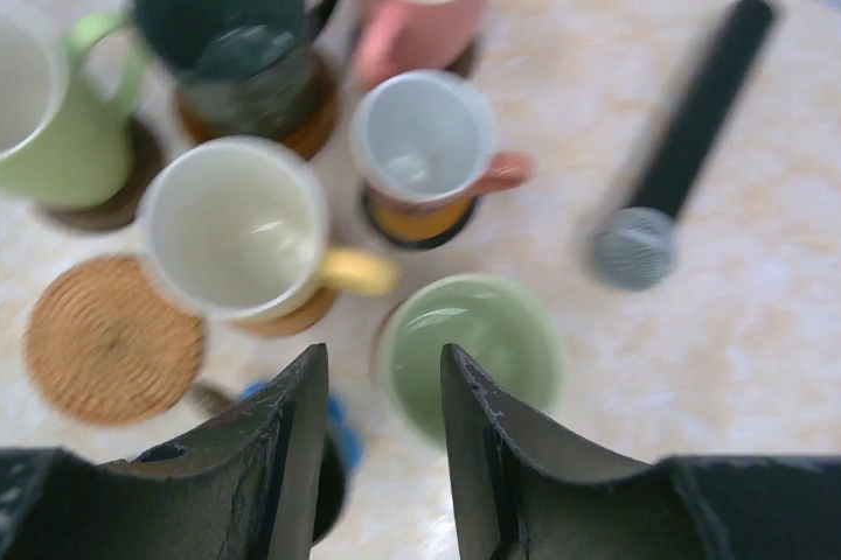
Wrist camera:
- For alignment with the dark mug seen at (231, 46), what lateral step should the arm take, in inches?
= left: 4.1
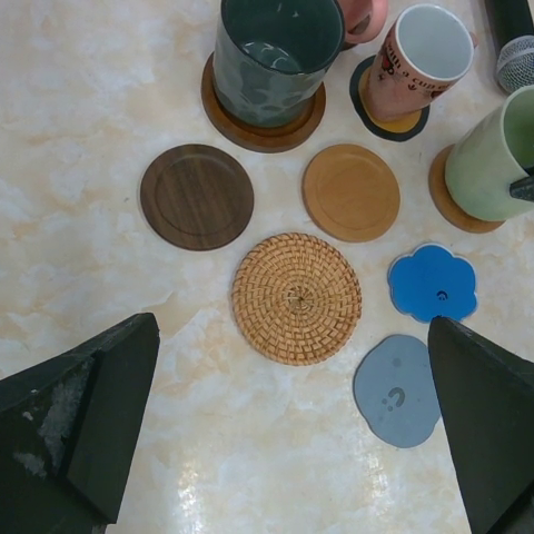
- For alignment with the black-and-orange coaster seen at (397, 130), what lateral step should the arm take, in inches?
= right: 4.0
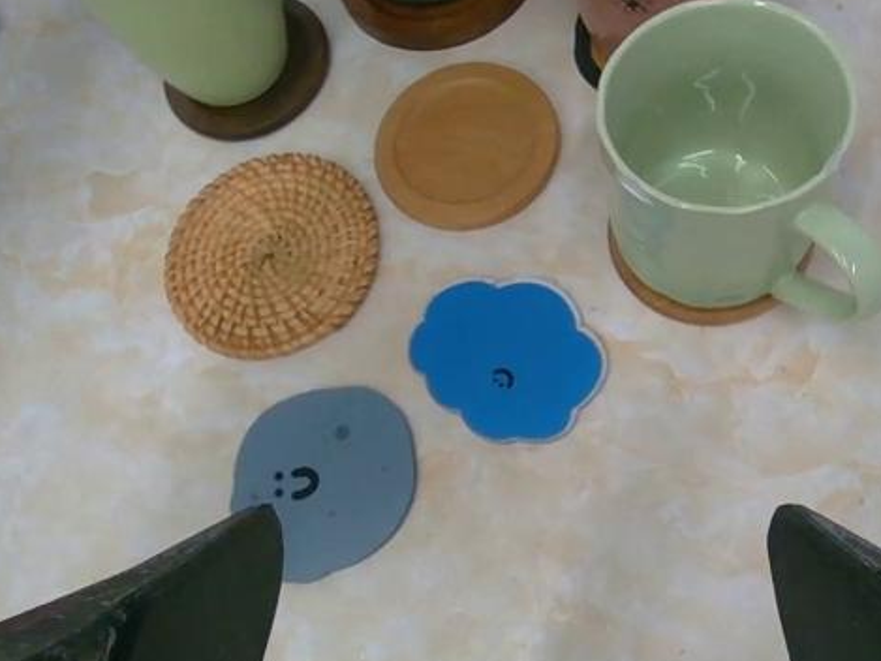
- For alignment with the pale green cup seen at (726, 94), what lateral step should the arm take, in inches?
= right: 2.9
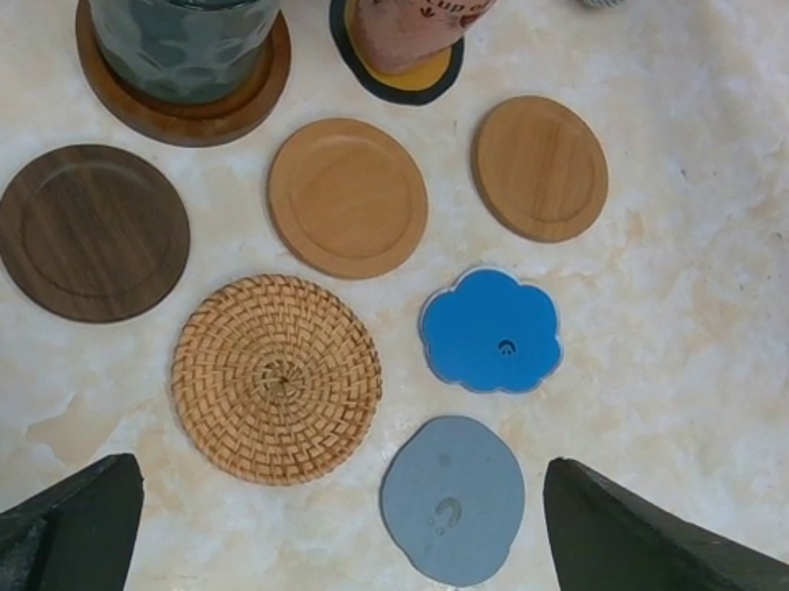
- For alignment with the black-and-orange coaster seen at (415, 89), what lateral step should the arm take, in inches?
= right: 1.7
